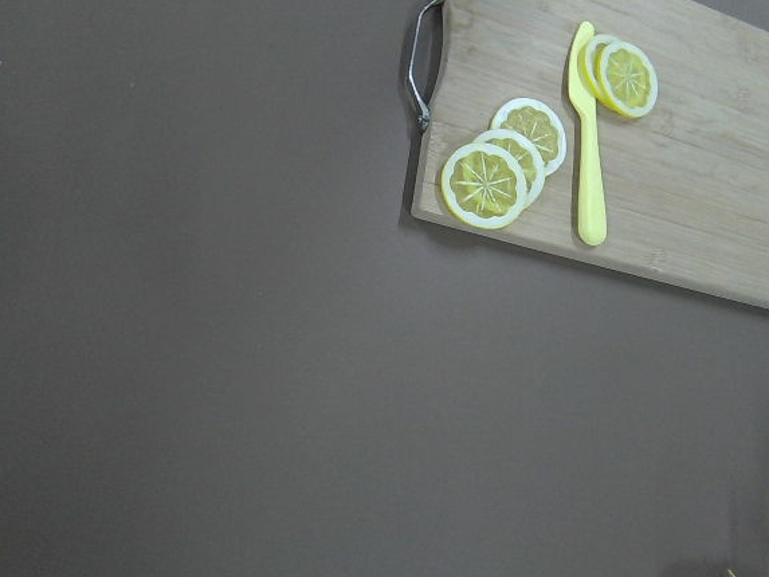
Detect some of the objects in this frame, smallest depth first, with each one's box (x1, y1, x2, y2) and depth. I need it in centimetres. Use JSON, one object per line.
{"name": "yellow lemon slice", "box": [440, 142, 527, 229], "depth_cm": 40.9}
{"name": "yellow lemon slice", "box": [475, 129, 545, 207], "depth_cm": 42.3}
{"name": "yellow plastic knife", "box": [568, 21, 607, 246], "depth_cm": 43.3}
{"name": "yellow lemon slice", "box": [491, 98, 566, 176], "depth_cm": 43.6}
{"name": "yellow lemon slice", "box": [578, 34, 617, 105], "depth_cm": 45.4}
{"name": "yellow lemon slice", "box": [596, 40, 658, 118], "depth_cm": 46.2}

